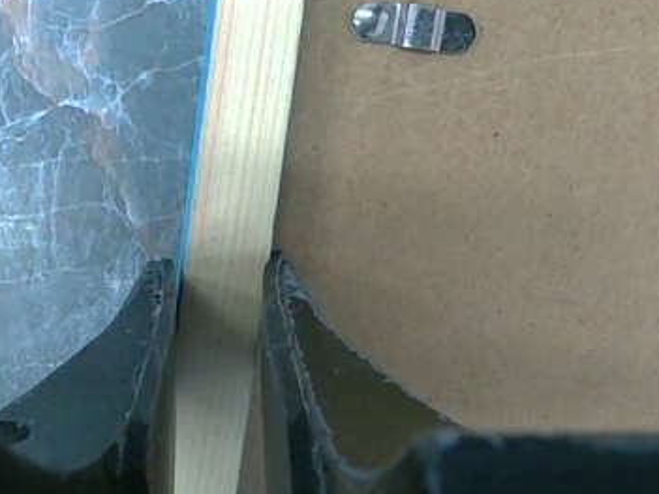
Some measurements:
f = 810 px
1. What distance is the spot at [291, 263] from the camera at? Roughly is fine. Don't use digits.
Six inches
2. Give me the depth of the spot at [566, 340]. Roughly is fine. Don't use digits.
Seven inches
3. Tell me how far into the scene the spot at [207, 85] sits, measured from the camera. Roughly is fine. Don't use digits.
Five inches
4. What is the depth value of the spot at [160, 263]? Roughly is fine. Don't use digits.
Six inches
